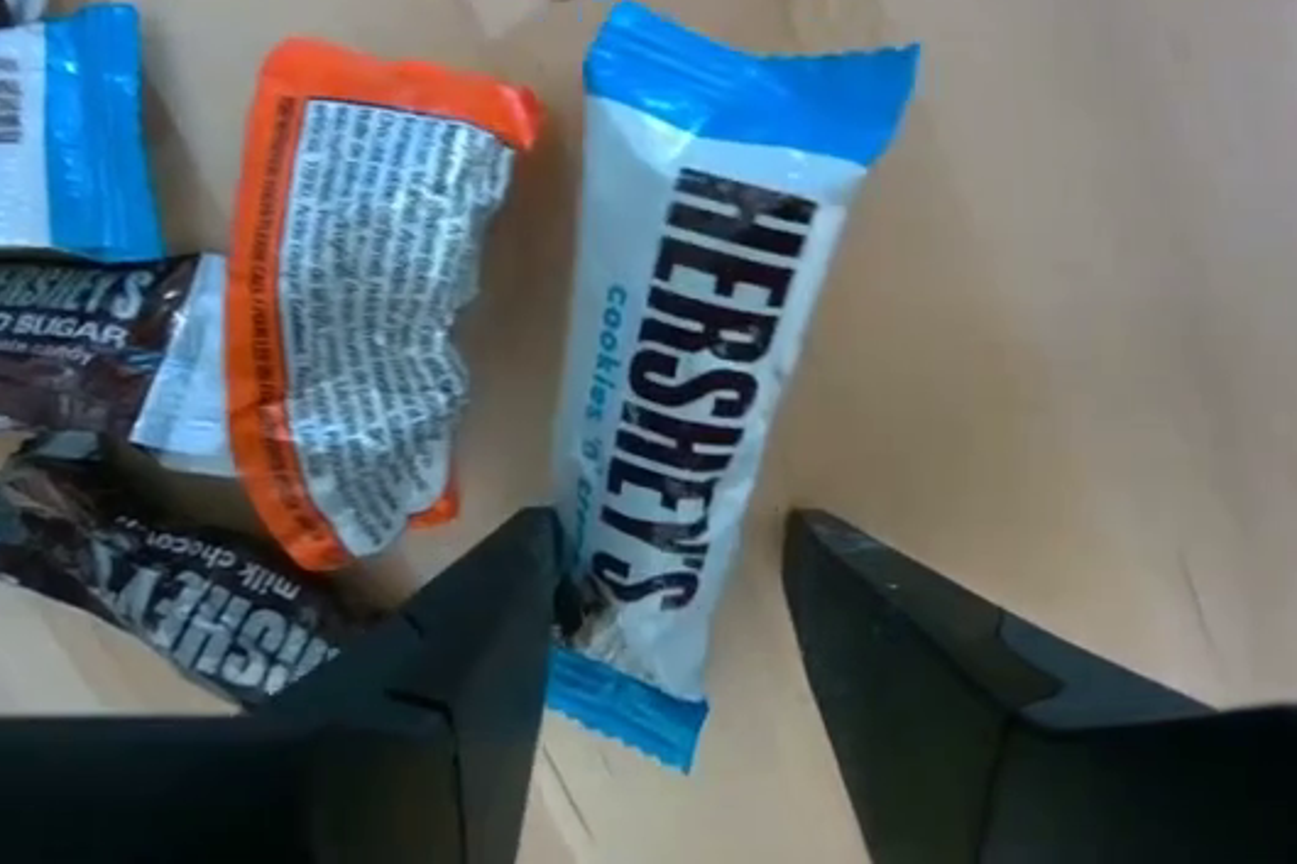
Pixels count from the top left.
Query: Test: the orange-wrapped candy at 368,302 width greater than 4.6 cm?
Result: no
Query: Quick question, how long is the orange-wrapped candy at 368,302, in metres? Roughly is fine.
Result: I make the orange-wrapped candy at 368,302 about 0.06 m.
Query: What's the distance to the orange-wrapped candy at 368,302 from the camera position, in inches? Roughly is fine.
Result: I'd say 3 in.
